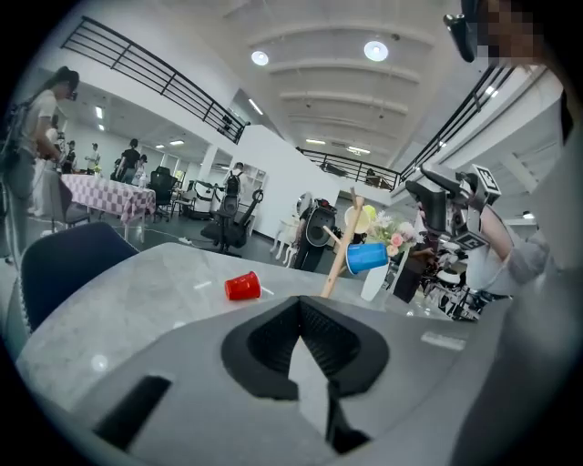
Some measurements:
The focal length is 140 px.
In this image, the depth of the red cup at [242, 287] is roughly 0.31 metres.
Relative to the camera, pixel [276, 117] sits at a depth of 5.67 metres.
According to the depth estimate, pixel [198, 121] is 2.81 metres from the camera.
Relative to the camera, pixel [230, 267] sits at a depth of 0.46 metres.
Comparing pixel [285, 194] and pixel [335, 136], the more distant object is pixel [335, 136].
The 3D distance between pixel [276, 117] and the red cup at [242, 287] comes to 7.83 metres.
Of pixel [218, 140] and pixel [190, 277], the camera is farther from pixel [218, 140].
